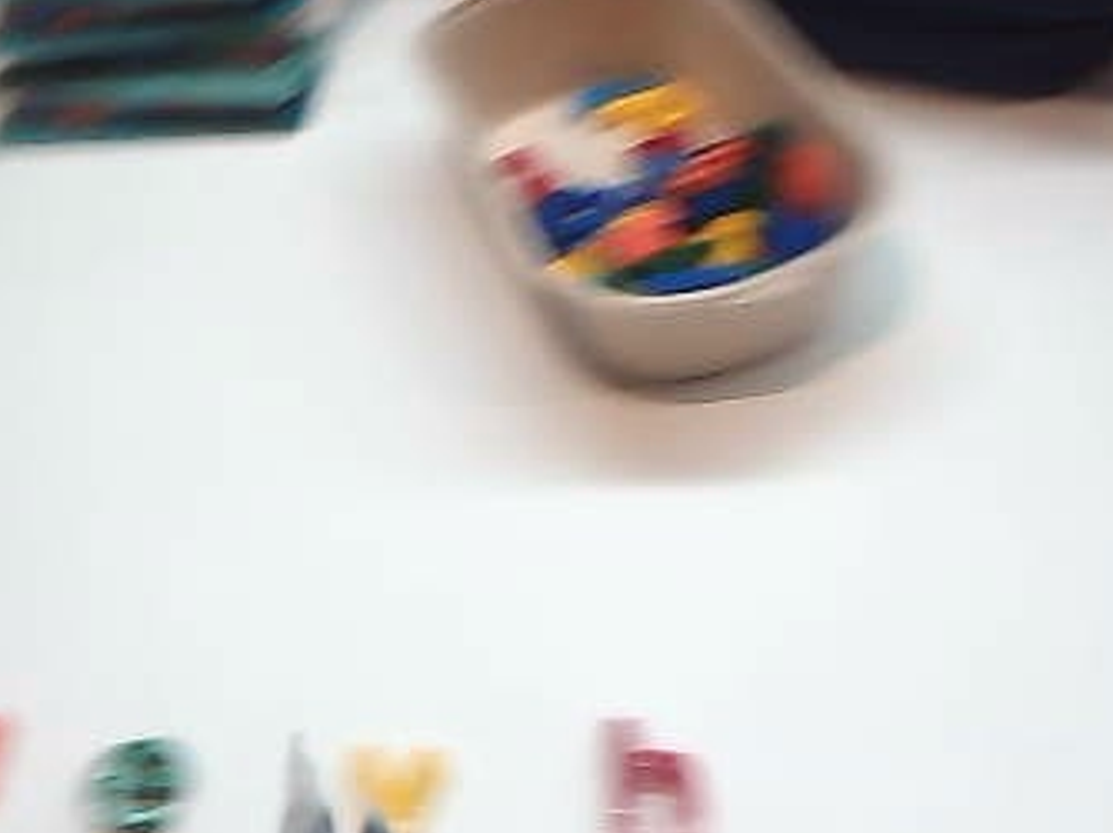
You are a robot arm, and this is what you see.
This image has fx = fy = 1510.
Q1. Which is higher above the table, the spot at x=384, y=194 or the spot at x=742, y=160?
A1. spot at x=742, y=160

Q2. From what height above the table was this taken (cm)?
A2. 32.0

